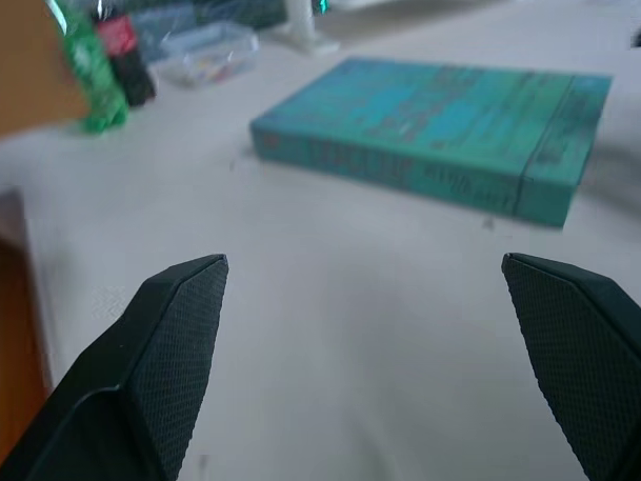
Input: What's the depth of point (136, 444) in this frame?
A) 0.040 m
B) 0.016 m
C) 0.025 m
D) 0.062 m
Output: D
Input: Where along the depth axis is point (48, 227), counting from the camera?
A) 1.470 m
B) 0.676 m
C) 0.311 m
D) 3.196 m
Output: C
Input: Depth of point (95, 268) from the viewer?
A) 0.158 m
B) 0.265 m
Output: B
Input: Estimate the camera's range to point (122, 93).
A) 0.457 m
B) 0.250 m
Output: A
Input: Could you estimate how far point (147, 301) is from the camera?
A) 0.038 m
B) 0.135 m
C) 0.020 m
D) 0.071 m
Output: D
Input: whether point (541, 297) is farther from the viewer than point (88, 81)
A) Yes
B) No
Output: B
